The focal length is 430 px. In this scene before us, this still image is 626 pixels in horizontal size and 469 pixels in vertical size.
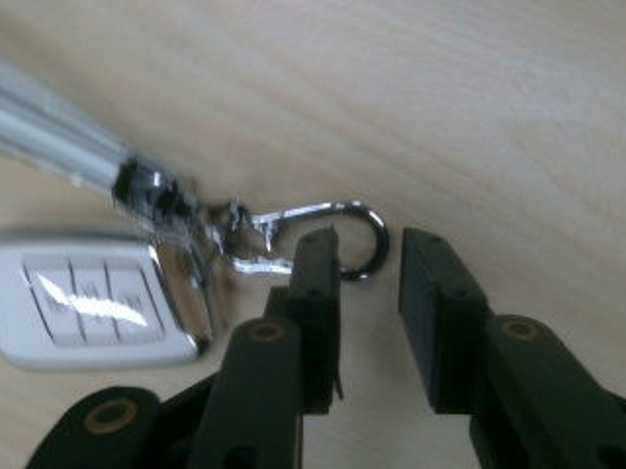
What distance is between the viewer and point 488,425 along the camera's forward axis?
0.07 meters

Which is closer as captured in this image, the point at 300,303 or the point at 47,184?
the point at 300,303

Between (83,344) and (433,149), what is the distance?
0.364ft

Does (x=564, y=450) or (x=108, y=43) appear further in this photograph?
(x=108, y=43)

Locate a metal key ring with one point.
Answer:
(372, 223)

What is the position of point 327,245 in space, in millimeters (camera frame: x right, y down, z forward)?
(3, 2, 90)

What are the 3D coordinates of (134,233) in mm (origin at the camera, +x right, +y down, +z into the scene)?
(-49, 0, 120)

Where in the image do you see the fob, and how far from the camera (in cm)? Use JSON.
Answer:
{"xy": [87, 298], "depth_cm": 11.7}

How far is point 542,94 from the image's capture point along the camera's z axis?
10.6 cm

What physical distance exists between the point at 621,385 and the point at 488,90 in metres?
0.09

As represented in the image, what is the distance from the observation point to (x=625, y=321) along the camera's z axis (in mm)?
113

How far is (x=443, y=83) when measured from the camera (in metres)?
0.11

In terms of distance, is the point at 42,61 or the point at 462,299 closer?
the point at 462,299

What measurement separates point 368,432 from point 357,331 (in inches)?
1.33

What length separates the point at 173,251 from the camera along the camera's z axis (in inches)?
4.56

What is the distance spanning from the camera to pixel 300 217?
0.12 m

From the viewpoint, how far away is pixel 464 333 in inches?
2.79

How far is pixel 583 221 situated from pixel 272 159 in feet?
0.28

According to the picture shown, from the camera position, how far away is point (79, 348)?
0.399 feet
